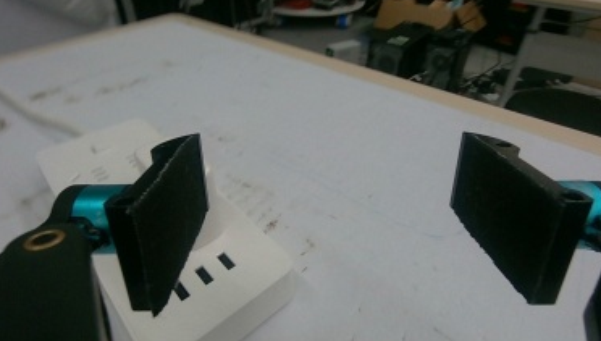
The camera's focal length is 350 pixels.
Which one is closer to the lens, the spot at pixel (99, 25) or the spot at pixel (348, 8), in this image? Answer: the spot at pixel (99, 25)
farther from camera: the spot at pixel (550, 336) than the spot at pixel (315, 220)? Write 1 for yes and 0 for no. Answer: 0
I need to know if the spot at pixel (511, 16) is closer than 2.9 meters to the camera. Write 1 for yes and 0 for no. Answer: 1
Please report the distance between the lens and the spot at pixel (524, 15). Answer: roughly 2.24 meters
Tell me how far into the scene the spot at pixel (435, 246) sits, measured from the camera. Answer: roughly 0.24 meters
